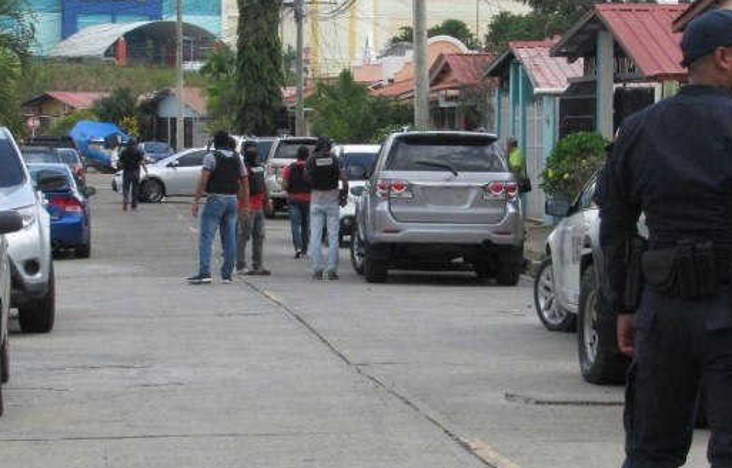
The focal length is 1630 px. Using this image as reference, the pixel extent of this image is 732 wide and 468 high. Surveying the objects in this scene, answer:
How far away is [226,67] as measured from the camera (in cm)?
7924

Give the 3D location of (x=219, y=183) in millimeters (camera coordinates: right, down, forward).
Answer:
(-1689, -582, 18723)

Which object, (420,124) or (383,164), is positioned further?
(420,124)

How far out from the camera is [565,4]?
73.0m

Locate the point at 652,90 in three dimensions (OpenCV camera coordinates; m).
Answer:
(4.90, -2.45, 27.89)

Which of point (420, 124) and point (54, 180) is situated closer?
point (54, 180)

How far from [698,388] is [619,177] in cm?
76

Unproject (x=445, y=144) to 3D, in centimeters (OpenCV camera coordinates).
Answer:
(91, -102, 1864)

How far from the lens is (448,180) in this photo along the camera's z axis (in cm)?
1847

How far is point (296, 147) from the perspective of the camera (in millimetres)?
35703

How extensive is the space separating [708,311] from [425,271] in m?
16.3

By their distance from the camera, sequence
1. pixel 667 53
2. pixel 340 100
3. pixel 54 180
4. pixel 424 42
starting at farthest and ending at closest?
1. pixel 340 100
2. pixel 424 42
3. pixel 667 53
4. pixel 54 180

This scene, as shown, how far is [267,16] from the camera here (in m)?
63.0

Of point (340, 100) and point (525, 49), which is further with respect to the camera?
point (340, 100)

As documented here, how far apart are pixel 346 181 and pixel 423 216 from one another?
2.01 meters

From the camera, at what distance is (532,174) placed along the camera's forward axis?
109 feet

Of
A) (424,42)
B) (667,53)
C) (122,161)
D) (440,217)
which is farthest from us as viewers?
(122,161)

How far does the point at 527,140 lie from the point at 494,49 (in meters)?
17.5

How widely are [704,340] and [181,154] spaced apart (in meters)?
39.8

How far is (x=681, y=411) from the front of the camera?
5415 millimetres

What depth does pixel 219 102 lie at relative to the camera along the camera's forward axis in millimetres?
70004

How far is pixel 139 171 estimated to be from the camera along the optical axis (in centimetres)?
4049

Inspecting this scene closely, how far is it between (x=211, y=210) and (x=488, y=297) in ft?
11.1
